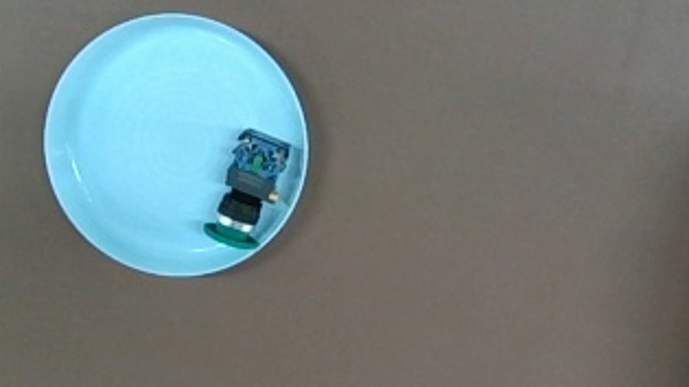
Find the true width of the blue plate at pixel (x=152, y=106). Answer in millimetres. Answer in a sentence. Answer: Side to side, the width of the blue plate at pixel (x=152, y=106) is about 184 mm.
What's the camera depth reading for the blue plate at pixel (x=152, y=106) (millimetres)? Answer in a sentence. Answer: The blue plate at pixel (x=152, y=106) sits 600 mm from the camera.
